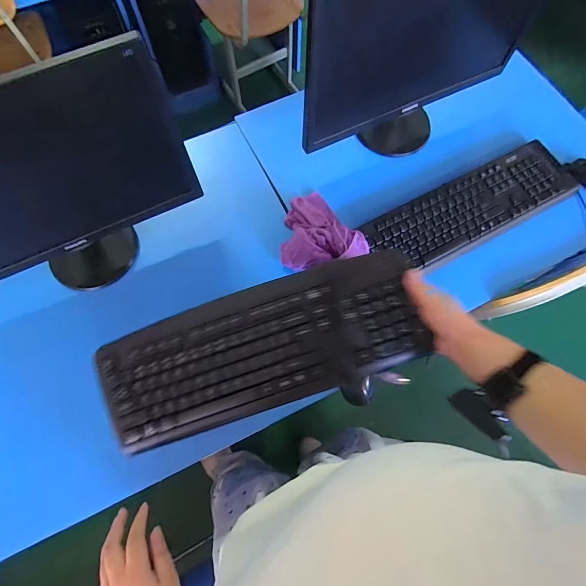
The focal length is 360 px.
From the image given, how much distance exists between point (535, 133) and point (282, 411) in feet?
2.58

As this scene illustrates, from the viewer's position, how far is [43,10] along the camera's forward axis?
1338 millimetres

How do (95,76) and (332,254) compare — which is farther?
(332,254)

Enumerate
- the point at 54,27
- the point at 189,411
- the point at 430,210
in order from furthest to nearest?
the point at 54,27
the point at 430,210
the point at 189,411

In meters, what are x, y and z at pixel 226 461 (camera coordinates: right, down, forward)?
(-0.227, 0.570, 1.193)

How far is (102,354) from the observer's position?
47.4 centimetres

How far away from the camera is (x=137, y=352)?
468mm

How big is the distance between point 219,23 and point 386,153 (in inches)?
42.91

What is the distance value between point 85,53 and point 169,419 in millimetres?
433

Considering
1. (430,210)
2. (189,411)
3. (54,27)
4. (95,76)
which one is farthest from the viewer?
(54,27)

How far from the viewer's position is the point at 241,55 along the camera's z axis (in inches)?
59.58

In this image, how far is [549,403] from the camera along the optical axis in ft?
1.37

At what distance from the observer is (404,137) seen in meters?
0.78

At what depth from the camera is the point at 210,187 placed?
0.71 metres

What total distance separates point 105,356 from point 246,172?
0.46 metres

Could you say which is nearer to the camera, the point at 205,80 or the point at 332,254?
the point at 332,254

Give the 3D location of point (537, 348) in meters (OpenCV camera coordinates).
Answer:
(1.264, 0.290, 1.879)

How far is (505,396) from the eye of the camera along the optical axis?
0.41 metres

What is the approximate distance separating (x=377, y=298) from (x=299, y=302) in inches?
4.15

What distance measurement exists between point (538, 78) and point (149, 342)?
97.6 centimetres

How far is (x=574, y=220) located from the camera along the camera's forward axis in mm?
766

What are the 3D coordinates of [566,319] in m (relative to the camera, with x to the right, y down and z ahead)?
(1.322, 0.132, 1.765)

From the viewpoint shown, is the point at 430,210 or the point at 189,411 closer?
the point at 189,411
